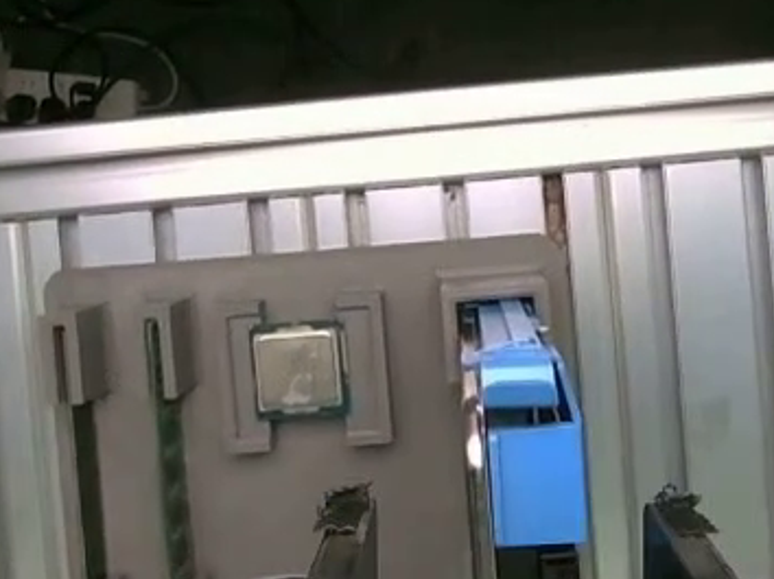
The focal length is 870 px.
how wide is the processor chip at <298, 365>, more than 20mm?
yep
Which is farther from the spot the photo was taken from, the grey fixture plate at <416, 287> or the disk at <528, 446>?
the grey fixture plate
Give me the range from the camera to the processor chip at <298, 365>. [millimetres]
330mm
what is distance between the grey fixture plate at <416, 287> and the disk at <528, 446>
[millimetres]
155mm
